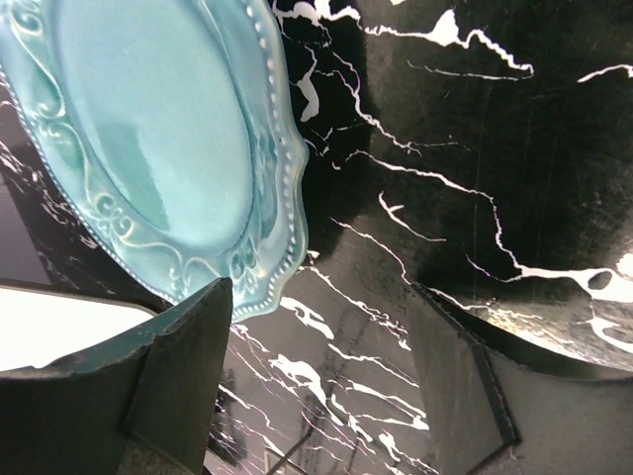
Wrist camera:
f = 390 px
Sideways adjustment for the teal plate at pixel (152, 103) (cm)?

Left by 7.4 cm.

Going 16 cm along the direction the fingers point: short of the teal plate still?

No.

